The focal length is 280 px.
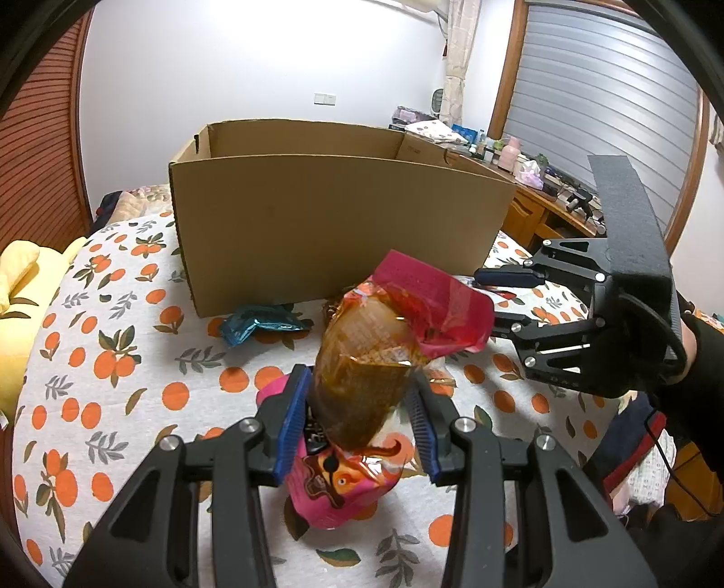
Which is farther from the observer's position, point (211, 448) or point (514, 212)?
point (514, 212)

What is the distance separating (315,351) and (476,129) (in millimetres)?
2247

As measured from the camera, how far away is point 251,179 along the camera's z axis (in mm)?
142

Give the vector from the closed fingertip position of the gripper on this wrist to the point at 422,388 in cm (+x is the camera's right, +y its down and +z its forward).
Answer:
(2.3, -0.2, -3.3)

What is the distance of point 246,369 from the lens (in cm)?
17.3

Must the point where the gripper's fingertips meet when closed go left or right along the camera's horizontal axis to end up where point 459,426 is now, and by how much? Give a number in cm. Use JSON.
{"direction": "right", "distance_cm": 3.0}

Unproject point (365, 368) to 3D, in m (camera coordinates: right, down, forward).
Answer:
(0.002, 0.022, 0.087)

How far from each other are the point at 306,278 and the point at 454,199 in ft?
0.464

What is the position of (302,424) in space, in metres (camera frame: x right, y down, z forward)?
(-0.021, 0.045, 0.093)

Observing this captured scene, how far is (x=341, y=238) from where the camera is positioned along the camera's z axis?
20.1 centimetres

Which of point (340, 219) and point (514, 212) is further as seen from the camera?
point (514, 212)

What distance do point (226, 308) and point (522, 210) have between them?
1.480 meters

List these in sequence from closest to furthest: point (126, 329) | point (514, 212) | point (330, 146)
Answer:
point (126, 329) < point (330, 146) < point (514, 212)

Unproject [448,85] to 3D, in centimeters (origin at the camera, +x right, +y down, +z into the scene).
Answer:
(68.7, -167.7, 160.3)

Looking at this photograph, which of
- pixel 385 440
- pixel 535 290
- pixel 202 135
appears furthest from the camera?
pixel 535 290

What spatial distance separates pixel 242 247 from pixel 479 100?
2.301 meters

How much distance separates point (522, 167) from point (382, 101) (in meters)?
1.315

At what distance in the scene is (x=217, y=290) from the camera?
0.186 m

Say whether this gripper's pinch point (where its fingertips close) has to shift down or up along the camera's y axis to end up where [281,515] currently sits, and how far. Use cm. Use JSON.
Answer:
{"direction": "down", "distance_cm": 7.6}

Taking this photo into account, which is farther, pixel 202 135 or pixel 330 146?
pixel 330 146

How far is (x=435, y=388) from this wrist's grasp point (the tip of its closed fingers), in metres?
0.084

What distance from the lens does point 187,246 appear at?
15.3cm

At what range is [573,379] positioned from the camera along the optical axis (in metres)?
0.125

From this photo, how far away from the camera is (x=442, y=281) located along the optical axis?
0.351 ft

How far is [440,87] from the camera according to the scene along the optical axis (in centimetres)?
188.2

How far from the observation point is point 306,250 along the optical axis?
0.641ft

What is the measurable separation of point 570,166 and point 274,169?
191.8 centimetres
